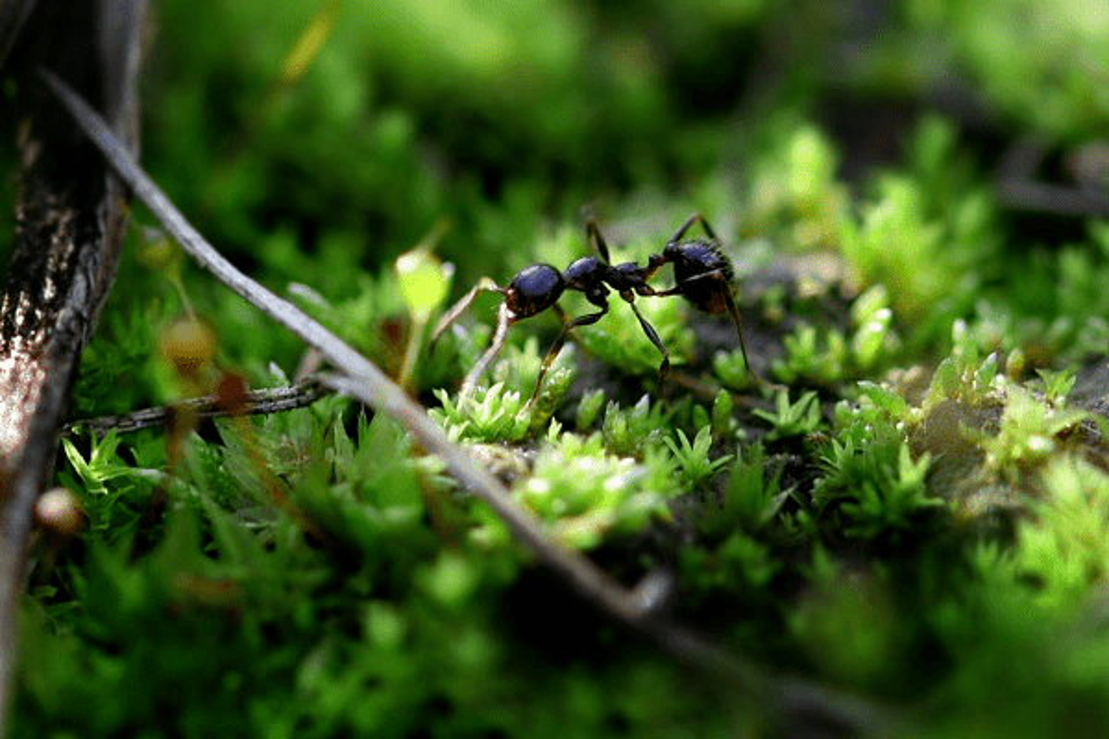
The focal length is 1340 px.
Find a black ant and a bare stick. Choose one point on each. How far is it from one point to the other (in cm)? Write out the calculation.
Black ant: pixel (594, 283), depth ≈ 3.2 cm
Bare stick: pixel (464, 464), depth ≈ 2.5 cm
Difference across the image ≈ 0.5 cm
Depth difference = 3.2 − 2.5 = 0.7 cm
Distance = √(difference across the image² + depth difference²) = √(0.5² + 0.7²) = 0.9 cm
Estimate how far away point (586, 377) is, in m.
0.032
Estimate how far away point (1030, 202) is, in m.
0.039
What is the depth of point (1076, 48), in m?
0.042
